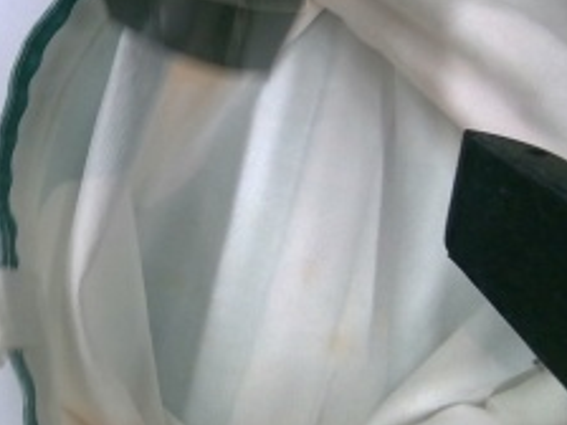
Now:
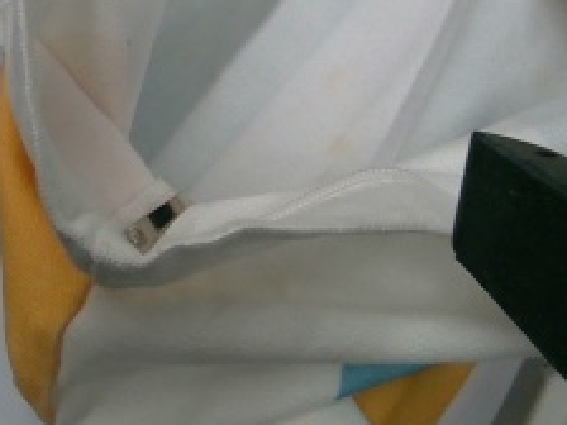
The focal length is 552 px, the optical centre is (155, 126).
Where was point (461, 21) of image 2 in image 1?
[398, 191]
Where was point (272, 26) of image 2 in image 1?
[237, 229]
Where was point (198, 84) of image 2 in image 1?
[197, 309]
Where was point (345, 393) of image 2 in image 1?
out of view
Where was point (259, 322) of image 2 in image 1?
out of view
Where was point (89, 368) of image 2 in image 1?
out of view
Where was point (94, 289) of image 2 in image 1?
out of view
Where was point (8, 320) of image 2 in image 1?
out of view
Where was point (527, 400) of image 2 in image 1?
out of view
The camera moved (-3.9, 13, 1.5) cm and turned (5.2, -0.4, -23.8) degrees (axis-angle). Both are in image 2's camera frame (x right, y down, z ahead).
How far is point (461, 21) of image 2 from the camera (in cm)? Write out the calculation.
Match in image 1: (398, 191)
Lens distortion: small
With the camera's turn undone = (398, 191) rotated by (-5.2, 0.4, 23.8) degrees = (350, 338)
Disparity in y = 338 - 21 = 317 px
Pixels from centre = 338 - 126 = 212 px
Depth = (focal length * move down - pixels from centre * move ahead) / disparity = (552 * 13 - 212 * 1.5) / 317 = (7176 - 318) / 317 = 6858 / 317 = 21.6 cm
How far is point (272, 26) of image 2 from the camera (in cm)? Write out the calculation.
Match in image 1: (237, 229)
Lens distortion: small
With the camera's turn undone = (237, 229) rotated by (-5.2, 0.4, 23.8) degrees = (183, 307)
Disparity in y = 307 - 26 = 281 px
Pixels from centre = 307 - 126 = 181 px
Depth = (focal length * move down - pixels from centre * move ahead) / disparity = (552 * 13 - 181 * 1.5) / 281 = (7176 - 271.5) / 281 = 6904.5 / 281 = 24.6 cm
